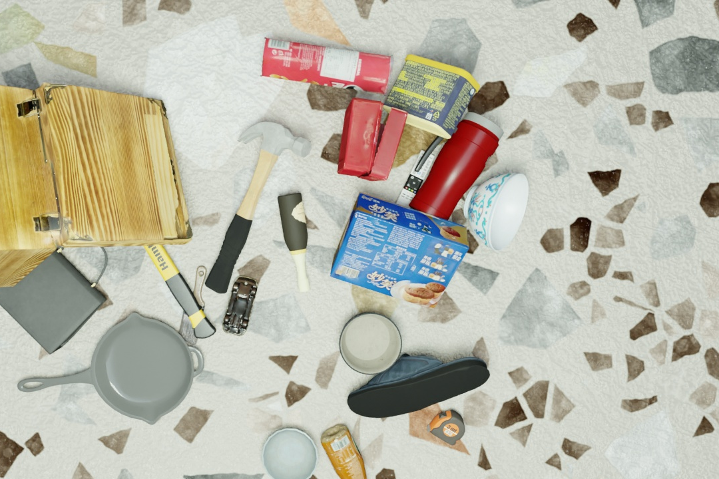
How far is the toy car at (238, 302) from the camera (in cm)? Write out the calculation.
Edges: (248, 277), (232, 333)
True size across the view: about 11.1 cm
Size in the image = sqrt((248 - 232)^2 + (333 - 277)^2) = 58 px
Focal length: about 610 px
Distance from the camera = focal length * true size / size in the image = 610 * 11.1 / 58 = 116.7 cm
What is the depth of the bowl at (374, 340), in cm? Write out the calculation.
Edges: (339, 343), (402, 343)
True size across the view: about 11.8 cm
Size in the image = 402 - 339 = 63 px
Distance from the camera = focal length * true size / size in the image = 610 * 11.8 / 63 = 114.3 cm
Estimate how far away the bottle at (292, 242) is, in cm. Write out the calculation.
Edges: (289, 193), (305, 292)
True size across the view: about 18.6 cm
Size in the image = sqrt((305 - 289)^2 + (292 - 193)^2) = 100 px
Distance from the camera = focal length * true size / size in the image = 610 * 18.6 / 100 = 113.5 cm
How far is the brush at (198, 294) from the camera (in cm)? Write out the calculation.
Edges: (199, 265), (188, 343)
True size across the view: about 14.9 cm
Size in the image = sqrt((199 - 188)^2 + (343 - 265)^2) = 79 px
Distance from the camera = focal length * true size / size in the image = 610 * 14.9 / 79 = 115.1 cm
